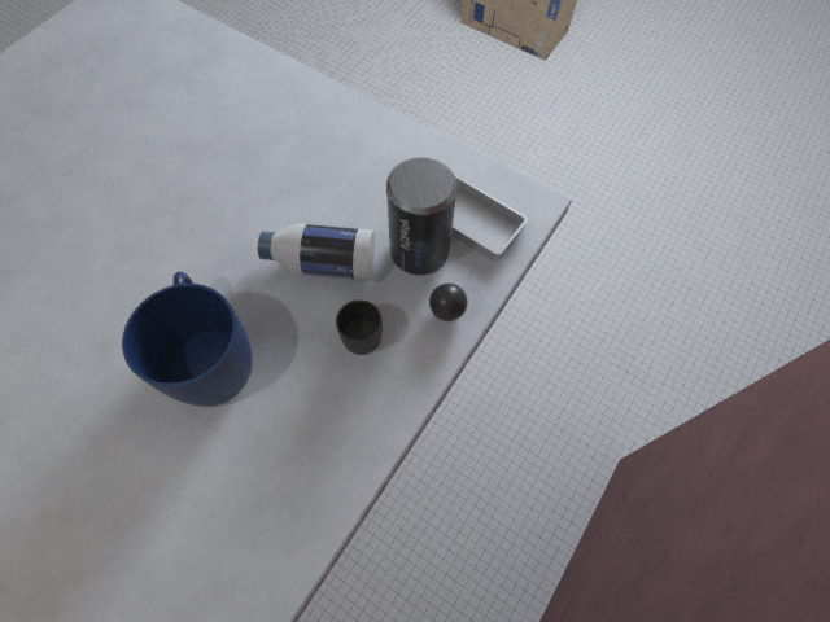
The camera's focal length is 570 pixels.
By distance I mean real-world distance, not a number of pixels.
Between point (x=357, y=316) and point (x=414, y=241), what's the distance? roughly 10.0 cm
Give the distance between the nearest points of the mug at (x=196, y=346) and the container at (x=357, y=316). roughly 8.4 cm
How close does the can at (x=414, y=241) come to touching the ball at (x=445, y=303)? roughly 2.6 cm
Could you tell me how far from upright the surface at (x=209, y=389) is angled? roughly 2 degrees
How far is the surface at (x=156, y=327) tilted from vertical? roughly 3 degrees
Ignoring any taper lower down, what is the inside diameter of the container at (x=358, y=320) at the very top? roughly 4.2 cm
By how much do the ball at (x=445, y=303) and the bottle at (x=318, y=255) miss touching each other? roughly 6.8 cm
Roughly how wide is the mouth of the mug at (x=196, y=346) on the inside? roughly 9.2 cm
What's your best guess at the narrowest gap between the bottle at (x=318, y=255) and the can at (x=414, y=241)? roughly 1.6 cm
